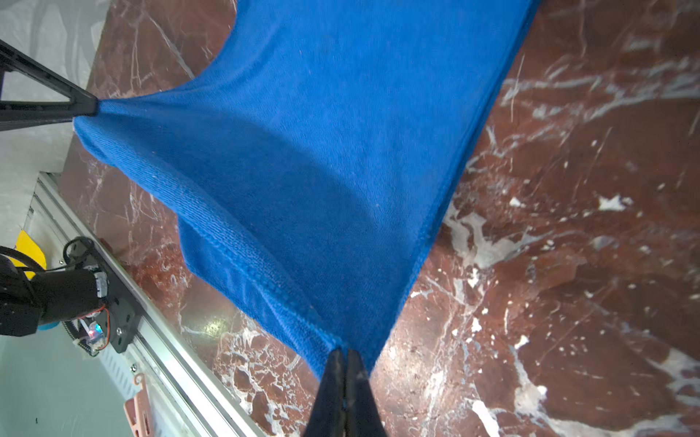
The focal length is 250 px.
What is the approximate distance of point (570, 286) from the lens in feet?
0.525

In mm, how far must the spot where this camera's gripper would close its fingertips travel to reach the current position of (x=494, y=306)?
138

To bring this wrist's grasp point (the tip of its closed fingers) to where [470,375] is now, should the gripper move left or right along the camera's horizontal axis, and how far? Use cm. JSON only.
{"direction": "right", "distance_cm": 9.6}

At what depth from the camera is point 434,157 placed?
19.1cm

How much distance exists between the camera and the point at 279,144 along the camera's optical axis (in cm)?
23.0

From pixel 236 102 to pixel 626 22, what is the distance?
307 mm

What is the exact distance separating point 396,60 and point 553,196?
149mm

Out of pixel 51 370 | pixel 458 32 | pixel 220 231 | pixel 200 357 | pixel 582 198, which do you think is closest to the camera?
pixel 220 231

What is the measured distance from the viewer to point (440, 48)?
0.190m

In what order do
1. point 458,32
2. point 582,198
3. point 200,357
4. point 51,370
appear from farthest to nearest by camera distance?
point 51,370
point 200,357
point 458,32
point 582,198

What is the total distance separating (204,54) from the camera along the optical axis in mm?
312

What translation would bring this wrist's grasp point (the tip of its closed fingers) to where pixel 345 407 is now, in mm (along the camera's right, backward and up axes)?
(2, 27, 3)

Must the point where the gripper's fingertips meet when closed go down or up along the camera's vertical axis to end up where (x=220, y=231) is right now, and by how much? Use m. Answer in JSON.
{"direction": "up", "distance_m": 0.044}

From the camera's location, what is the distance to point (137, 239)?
0.352 metres

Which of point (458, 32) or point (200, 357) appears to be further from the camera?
point (200, 357)

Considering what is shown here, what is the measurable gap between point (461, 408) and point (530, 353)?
0.062 m

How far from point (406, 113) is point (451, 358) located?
0.591 feet

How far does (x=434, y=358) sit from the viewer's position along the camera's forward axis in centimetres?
19.0

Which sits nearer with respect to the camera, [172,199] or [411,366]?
[172,199]

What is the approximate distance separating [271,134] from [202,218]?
0.120 metres

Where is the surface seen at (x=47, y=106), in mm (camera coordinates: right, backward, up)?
(-228, -192, 83)

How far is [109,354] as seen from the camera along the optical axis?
1.177 ft

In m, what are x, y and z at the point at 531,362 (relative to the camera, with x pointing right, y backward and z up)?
(0.129, -0.166, -0.090)

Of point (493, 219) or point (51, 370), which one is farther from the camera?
point (51, 370)

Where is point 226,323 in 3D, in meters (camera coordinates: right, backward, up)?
(-0.128, -0.276, -0.108)

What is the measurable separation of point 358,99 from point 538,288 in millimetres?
189

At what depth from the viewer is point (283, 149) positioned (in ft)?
0.743
